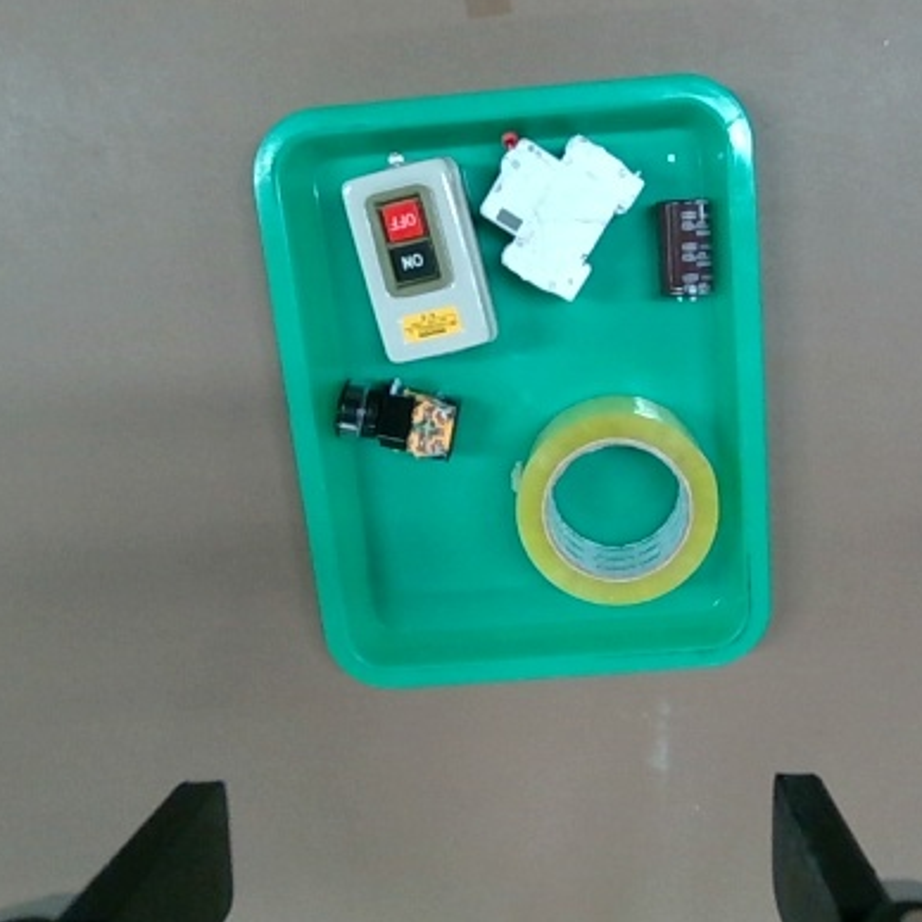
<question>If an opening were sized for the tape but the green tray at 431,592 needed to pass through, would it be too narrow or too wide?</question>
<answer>too narrow</answer>
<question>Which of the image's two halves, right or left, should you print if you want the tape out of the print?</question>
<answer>left</answer>
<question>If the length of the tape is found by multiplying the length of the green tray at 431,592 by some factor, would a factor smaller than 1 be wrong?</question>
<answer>no</answer>
